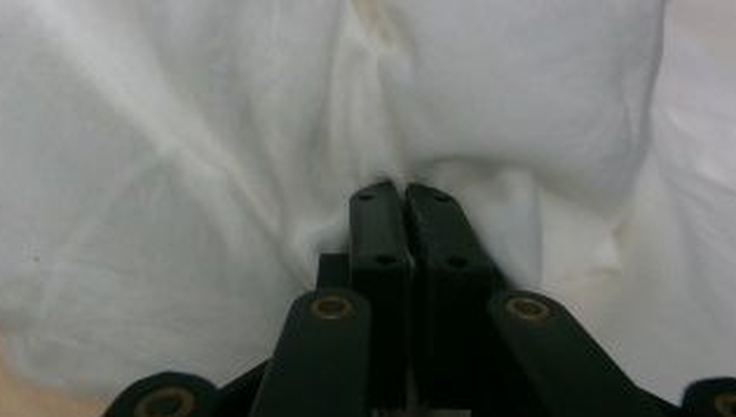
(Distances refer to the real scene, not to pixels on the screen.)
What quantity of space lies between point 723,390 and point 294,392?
4.9 centimetres

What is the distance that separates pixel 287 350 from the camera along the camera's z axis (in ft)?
0.203

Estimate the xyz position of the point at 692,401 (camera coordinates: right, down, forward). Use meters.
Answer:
(0.037, 0.022, 0.059)

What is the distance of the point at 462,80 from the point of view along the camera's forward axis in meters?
0.129

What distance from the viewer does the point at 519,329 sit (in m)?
0.068

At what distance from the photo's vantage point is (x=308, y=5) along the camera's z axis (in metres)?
0.136

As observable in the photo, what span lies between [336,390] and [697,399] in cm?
4.1

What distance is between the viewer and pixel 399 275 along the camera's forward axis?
0.077 meters

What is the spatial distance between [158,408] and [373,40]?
11.1 centimetres

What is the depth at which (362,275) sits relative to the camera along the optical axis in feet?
0.252

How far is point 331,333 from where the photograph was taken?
0.214 feet

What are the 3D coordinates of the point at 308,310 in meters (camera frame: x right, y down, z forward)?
(-0.008, 0.014, 0.070)

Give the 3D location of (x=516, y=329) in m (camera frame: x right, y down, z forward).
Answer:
(0.020, 0.016, 0.068)

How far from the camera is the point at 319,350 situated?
0.062 meters

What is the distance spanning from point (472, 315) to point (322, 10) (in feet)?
0.311

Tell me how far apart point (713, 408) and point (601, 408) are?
1.4 cm

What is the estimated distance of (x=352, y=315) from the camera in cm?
6.9
